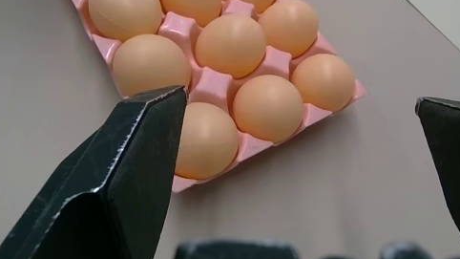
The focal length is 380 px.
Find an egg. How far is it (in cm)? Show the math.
Position in the image: (209, 133)
Edge pixels: (203, 178), (215, 106)
Size in the image = √((215 - 203)² + (178 - 106)²) = 73 px
Physical size ≈ 3.7 cm
Depth = focal length · physical size / size in the image = 380 · 3.7 / 73 = 19.3 cm
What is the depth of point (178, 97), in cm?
9.7
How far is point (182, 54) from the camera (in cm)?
21.2
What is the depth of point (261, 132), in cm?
20.5
